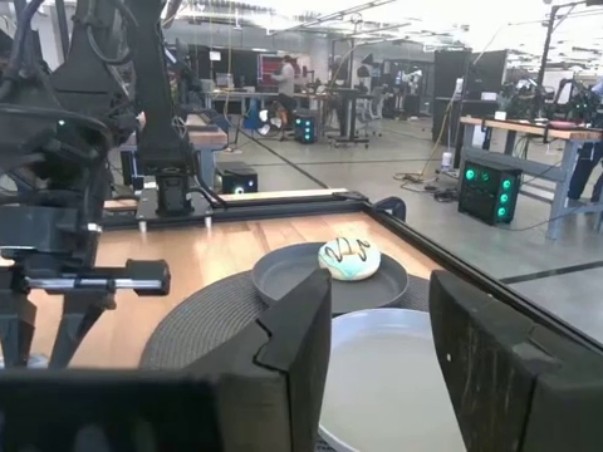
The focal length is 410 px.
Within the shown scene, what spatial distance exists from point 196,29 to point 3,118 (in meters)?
4.915

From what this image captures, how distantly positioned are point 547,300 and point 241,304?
2275 millimetres

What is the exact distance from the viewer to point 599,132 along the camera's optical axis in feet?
8.043

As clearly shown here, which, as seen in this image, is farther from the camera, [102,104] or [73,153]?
[102,104]

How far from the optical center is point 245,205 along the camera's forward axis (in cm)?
81.1

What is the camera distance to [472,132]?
3593 millimetres

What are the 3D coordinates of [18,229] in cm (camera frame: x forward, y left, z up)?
(30.7, 20.0, -0.2)

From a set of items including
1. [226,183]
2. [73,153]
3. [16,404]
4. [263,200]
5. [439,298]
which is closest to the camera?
[16,404]

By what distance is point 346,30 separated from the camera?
4.641 m

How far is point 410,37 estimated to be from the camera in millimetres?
4571

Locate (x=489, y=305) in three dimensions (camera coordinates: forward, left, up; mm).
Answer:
(78, -37, -16)

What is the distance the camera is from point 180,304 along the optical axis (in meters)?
0.483

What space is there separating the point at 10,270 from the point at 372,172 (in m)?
4.051

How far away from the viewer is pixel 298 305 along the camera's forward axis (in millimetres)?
81

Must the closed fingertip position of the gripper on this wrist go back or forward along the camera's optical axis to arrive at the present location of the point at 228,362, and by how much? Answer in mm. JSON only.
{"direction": "back", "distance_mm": 46}

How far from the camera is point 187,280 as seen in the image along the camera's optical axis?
0.540 metres

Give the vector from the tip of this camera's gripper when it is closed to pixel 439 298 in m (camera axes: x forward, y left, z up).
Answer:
(-0.015, -0.011, 0.001)

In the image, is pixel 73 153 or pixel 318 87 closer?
pixel 73 153

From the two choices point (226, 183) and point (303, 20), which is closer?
point (226, 183)

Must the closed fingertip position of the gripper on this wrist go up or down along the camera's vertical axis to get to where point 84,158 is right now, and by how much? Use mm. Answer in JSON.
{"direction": "up", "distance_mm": 73}

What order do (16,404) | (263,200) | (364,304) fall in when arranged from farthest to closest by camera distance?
(263,200) → (364,304) → (16,404)

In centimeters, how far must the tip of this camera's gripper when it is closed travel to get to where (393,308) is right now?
37.4

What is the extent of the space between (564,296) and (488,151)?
61.36 inches

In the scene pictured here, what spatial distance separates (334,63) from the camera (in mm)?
4758

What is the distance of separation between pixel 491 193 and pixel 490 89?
93.0cm

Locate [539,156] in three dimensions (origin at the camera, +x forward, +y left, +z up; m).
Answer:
(3.315, -2.041, 0.598)

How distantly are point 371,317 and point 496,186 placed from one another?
3.190m
